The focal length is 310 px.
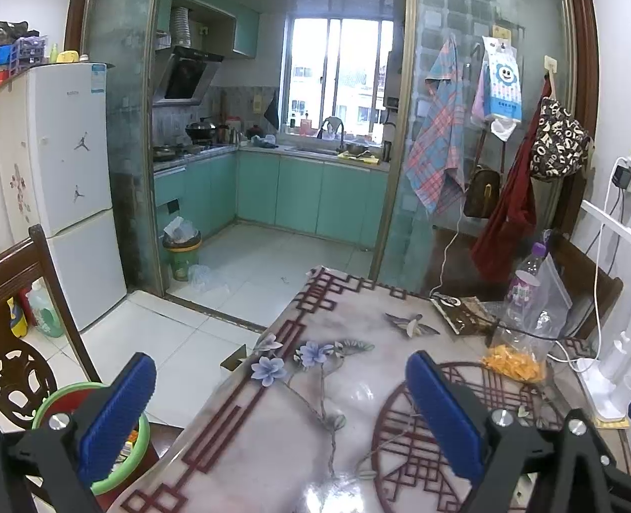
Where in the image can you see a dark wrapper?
(458, 313)

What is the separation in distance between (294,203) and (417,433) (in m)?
2.541

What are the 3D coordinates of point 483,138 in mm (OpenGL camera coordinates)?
(613, 426, -937)

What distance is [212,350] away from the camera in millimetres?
1456

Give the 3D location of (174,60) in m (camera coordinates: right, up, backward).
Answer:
(-1.055, 1.560, -1.870)

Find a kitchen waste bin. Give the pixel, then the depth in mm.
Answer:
[181, 252], 1877 mm

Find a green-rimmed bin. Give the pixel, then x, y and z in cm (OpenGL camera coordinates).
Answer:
(49, 403), at (-49.8, -28.0, -36.9)

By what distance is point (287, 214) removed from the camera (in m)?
2.866

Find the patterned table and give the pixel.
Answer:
(313,433)

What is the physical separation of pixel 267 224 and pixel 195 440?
106.48 inches

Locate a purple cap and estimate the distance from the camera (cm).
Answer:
(539, 249), 49.6 cm

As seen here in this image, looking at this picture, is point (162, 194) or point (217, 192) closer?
point (162, 194)

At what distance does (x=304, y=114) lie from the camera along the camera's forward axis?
119.50 inches

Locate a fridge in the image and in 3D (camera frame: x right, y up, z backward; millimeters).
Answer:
(58, 183), at (-1200, 366, -1056)

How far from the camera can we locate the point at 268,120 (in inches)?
119.93

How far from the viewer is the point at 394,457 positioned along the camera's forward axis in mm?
359

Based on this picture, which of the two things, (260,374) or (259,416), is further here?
(260,374)

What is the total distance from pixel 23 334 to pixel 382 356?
1963mm

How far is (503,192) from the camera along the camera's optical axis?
0.942m

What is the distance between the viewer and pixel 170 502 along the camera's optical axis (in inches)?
9.87

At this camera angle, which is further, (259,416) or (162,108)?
(162,108)

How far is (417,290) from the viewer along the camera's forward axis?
133.6cm

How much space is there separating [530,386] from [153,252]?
188.7 centimetres
